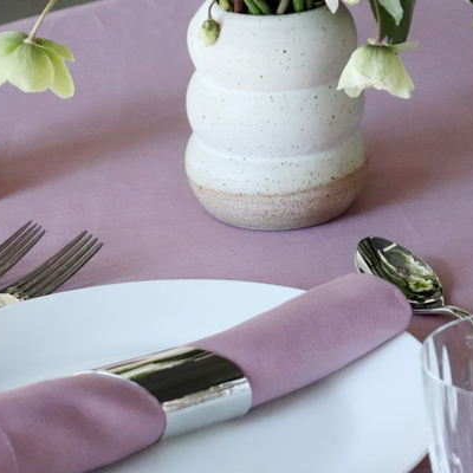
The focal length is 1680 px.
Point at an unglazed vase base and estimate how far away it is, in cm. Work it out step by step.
Pixel: (282, 203)
Edge pixels: (208, 211), (357, 194)
Apparent size = √((357 - 208)² + (211 - 194)²) = 150 px
True size ≈ 7.4 cm
Depth = focal length × true size / apparent size = 1680 × 7.4 / 150 = 82.9 cm
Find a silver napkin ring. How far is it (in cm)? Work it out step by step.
Pixel: (188, 386)
Edge pixels: (96, 369), (251, 402)
Apparent size = √((251 - 96)² + (402 - 369)²) = 158 px
True size ≈ 6.2 cm
Depth = focal length × true size / apparent size = 1680 × 6.2 / 158 = 65.9 cm
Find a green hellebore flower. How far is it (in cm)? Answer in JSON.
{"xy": [25, 64], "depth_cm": 76.3}
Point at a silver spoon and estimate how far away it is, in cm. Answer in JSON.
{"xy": [435, 303], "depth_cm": 75.5}
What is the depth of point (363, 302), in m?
0.71
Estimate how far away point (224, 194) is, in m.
0.83
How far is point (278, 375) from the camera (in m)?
0.68
